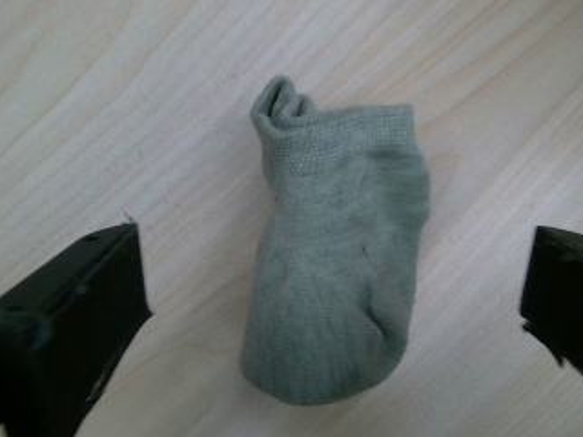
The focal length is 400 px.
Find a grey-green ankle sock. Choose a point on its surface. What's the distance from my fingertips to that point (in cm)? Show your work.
Where the fingertips would meet: pixel (330, 244), depth ≈ 11.4 cm
Grey-green ankle sock: pixel (334, 246), depth ≈ 10.8 cm
Forward = object depth - fingertip depth = 10.8 - 11.4 = -0.6 cm
Right of the fingertips ≈ 0.1 cm
Down from the fingertips ≈ 0.0 cm
Straight-line distance = √(forward² + right² + down²) = √((-0.6)² + 0.1² + 0.0²) = 0.6 cm
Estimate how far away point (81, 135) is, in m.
0.146
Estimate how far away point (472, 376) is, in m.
0.145
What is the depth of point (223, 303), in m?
0.145
